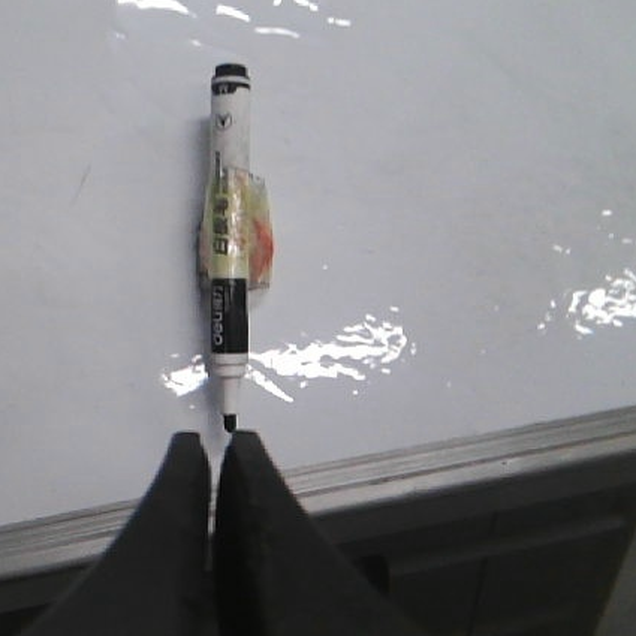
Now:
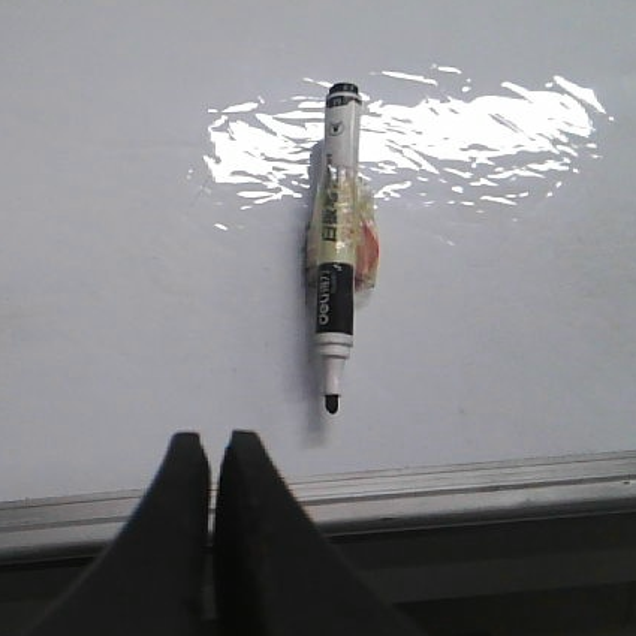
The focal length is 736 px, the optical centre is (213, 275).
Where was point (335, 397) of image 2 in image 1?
[233, 416]
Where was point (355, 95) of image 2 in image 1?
[243, 78]
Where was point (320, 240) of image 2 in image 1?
[212, 251]
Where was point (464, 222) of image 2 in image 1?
[358, 203]
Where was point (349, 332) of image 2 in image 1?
[244, 351]
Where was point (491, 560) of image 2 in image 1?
[380, 531]
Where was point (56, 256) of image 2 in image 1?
out of view
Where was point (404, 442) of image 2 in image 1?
[300, 442]
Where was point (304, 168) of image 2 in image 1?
[189, 148]
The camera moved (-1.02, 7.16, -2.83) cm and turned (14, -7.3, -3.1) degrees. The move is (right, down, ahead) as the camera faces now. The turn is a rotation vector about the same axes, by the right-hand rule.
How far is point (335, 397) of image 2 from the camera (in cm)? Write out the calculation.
Same point in image 1: (233, 416)
Lens distortion: small
Corrected for the turn = (233, 416) rotated by (-14, 7.3, 3.1) degrees = (320, 623)
Shift in y = 623 − 397 = 226 px
Pixels from centre = 623 − 275 = 348 px
Depth = (focal length × move down − pixels from centre × move ahead) ÷ shift = (736 × 7.16 − 348 × (-2.83)) ÷ 226 = (5269.76 − (-984.84)) ÷ 226 = 6254.6 ÷ 226 = 27.7 cm
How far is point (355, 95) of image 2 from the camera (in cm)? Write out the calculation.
Same point in image 1: (243, 78)
Lens distortion: small
Corrected for the turn = (243, 78) rotated by (-14, 7.3, 3.1) degrees = (341, 265)
Shift in y = 265 − 95 = 170 px
Pixels from centre = 265 − 275 = -10 px
Depth = (focal length × move down − pixels from centre × move ahead) ÷ shift = (736 × 7.16 − (-10) × (-2.83)) ÷ 170 = (5269.76 − 28.3) ÷ 170 = 5241.46 ÷ 170 = 30.8 cm
